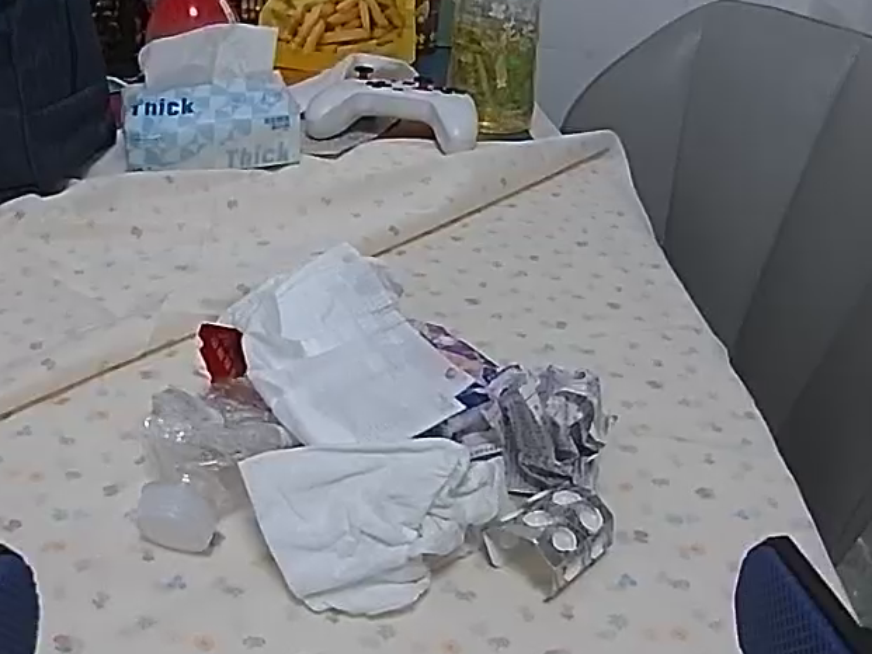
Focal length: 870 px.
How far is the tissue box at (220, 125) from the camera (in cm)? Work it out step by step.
Physical span ≈ 13.4 cm
Opposite edges: (125, 132), (299, 121)
Span in the image = √((299 − 125)² + (132 − 121)²) = 174 px
Distance from the camera = focal length × physical span ÷ span in the image = 870 × 13.4 ÷ 174 = 67.0 cm
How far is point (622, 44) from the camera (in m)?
1.199
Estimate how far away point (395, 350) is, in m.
0.384
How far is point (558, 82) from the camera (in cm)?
122.4
